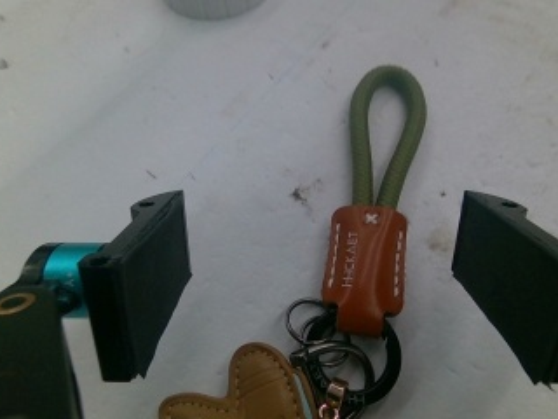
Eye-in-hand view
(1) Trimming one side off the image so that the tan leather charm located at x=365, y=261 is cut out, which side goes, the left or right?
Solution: Right
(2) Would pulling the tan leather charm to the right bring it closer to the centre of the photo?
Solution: No
